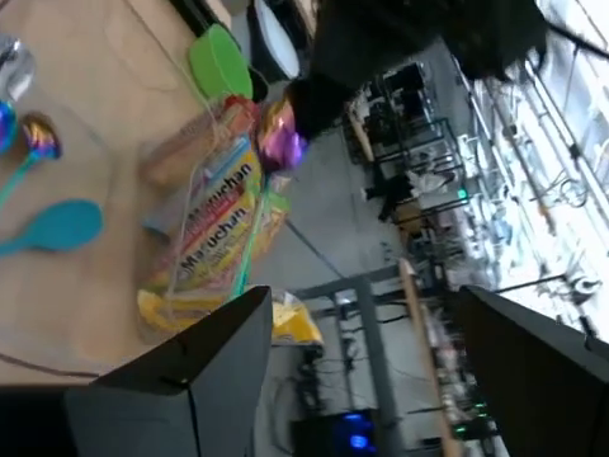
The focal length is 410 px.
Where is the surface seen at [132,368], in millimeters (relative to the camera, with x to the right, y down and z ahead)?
(-26, 22, 63)

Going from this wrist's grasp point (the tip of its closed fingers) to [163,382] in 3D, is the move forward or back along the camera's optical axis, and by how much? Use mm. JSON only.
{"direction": "back", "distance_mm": 50}

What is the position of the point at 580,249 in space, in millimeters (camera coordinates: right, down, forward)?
(2637, 200, 3735)

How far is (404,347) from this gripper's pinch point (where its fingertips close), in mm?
3030

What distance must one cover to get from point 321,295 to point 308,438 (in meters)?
0.954

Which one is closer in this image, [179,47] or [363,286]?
[179,47]

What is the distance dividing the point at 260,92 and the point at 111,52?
1.145 ft

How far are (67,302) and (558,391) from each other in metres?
0.329

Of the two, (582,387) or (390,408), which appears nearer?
(582,387)

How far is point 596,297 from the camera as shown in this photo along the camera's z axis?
359.1cm

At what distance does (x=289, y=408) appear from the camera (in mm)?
2401

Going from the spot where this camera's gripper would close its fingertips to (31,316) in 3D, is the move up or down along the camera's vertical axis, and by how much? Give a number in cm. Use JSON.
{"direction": "down", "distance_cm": 4.1}

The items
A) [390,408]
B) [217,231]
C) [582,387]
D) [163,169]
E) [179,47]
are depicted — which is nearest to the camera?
[582,387]

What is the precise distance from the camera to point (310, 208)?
3.820 metres

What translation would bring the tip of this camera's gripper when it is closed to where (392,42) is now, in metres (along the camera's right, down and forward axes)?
(0.025, -0.105, 0.078)

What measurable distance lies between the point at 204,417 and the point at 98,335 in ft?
1.004

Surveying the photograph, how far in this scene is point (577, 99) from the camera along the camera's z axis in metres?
3.928

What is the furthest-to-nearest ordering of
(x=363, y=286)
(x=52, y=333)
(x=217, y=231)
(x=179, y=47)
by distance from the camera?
(x=363, y=286)
(x=179, y=47)
(x=217, y=231)
(x=52, y=333)

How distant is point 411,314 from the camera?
8.266 ft

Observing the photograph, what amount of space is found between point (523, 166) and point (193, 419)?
16.146 feet

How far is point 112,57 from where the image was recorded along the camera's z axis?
1.458 ft

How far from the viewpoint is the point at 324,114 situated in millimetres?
205

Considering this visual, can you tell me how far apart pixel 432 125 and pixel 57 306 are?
4.827 metres

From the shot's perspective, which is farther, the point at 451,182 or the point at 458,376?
the point at 451,182

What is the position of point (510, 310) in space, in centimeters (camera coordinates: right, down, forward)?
(4.4, 1.7, 8.3)

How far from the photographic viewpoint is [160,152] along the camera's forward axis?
0.425 metres

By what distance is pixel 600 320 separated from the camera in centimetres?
350.6
